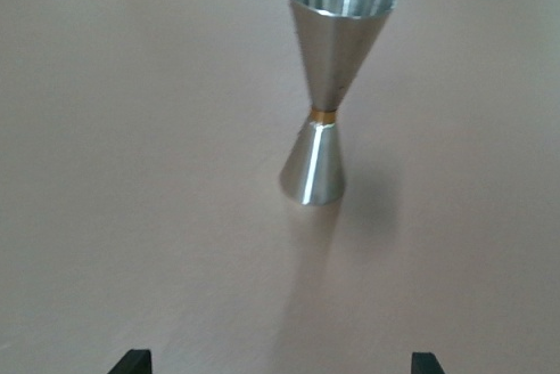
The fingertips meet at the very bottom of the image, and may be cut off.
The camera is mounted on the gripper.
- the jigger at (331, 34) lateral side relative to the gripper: Right.
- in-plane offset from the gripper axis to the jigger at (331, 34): Right 1.9 cm and up 12.5 cm.
